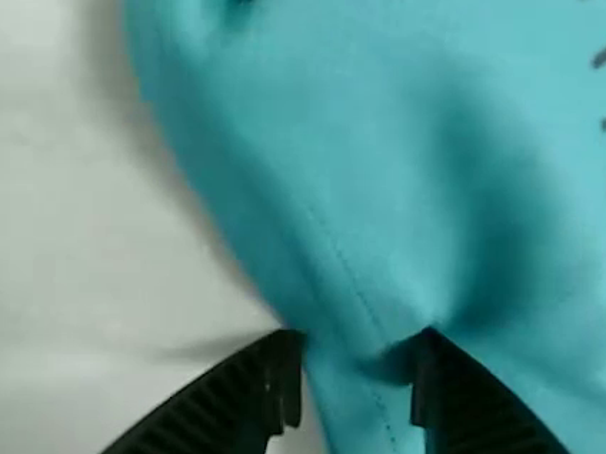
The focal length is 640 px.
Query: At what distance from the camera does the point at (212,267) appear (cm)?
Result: 11.4 cm.
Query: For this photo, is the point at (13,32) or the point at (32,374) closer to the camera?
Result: The point at (13,32).
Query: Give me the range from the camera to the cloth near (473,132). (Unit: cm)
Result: 10.5 cm.
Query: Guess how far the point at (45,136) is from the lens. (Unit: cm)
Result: 9.9 cm.
